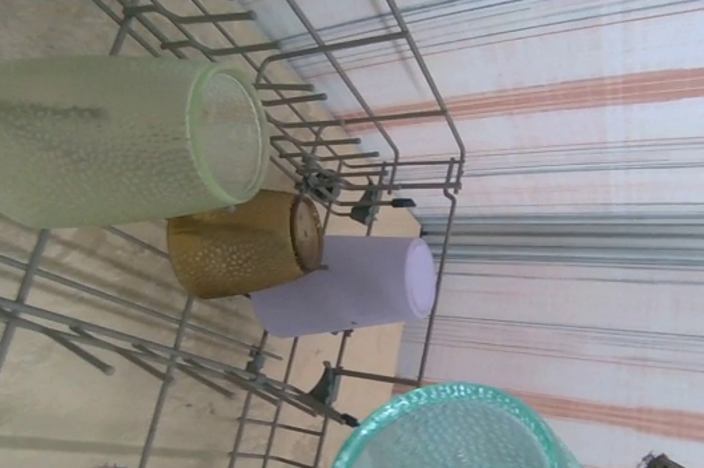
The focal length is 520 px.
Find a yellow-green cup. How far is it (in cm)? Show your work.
Position in the image: (111, 134)
Edges: (108, 56), (117, 224)
Span in pixels = sqrt((117 - 108)**2 + (224 - 56)**2) = 168 px
Real span ~ 7.1 cm
Distance = focal length * real span / span in pixels = 520 * 7.1 / 168 = 22.0 cm
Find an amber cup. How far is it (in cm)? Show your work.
Position in the image: (237, 243)
Edges: (173, 268), (320, 222)
Span in pixels = sqrt((320 - 173)**2 + (268 - 222)**2) = 154 px
Real span ~ 9.7 cm
Distance = focal length * real span / span in pixels = 520 * 9.7 / 154 = 32.8 cm
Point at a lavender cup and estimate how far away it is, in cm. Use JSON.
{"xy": [350, 289], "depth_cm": 37.7}
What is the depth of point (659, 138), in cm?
55.1
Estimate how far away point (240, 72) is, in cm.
22.4
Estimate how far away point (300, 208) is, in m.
0.322
